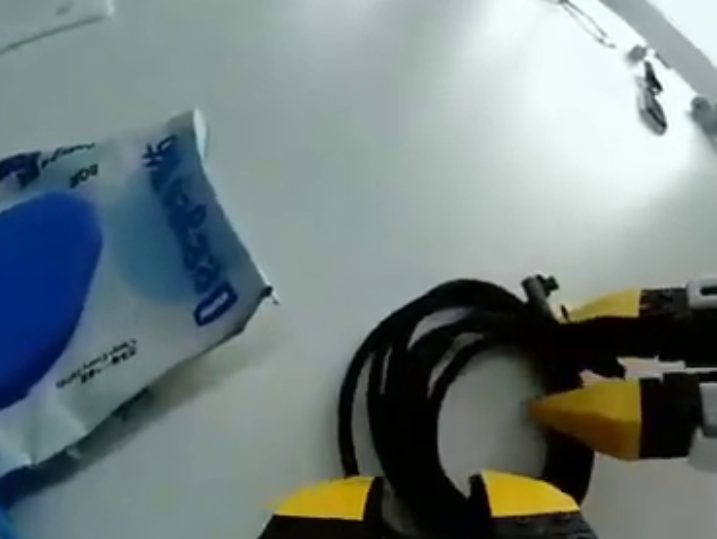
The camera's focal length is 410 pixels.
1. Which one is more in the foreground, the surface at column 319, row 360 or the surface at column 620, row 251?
The surface at column 319, row 360.
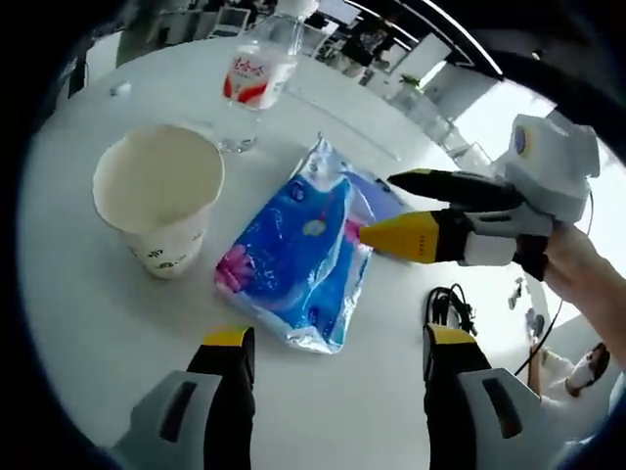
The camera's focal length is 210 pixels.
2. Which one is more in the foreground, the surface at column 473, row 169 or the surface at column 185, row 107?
The surface at column 185, row 107.
